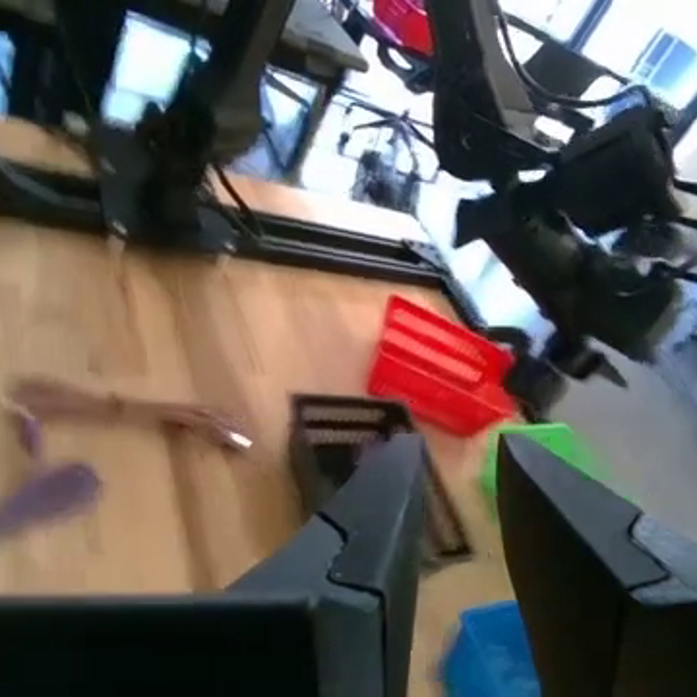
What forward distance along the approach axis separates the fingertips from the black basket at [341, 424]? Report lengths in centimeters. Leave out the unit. 37.9
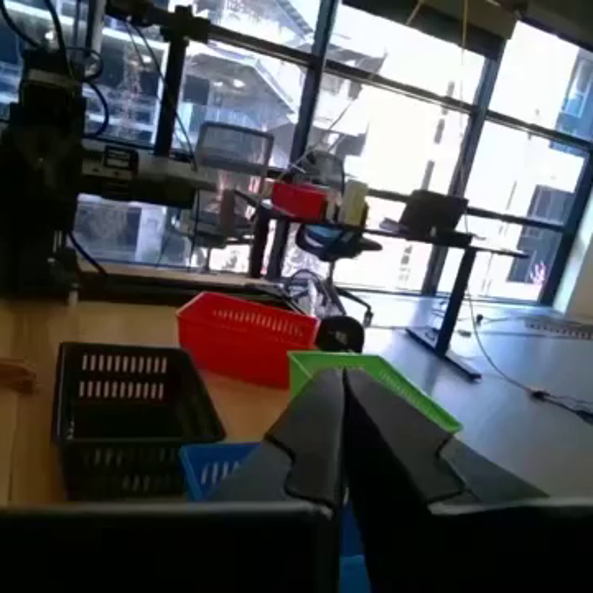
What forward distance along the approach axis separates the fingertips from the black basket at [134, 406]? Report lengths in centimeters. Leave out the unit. 33.1
